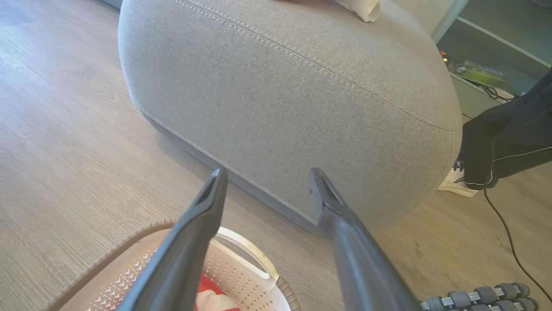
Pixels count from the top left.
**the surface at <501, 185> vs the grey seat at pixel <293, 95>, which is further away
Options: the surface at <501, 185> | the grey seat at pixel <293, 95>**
the surface at <501, 185>

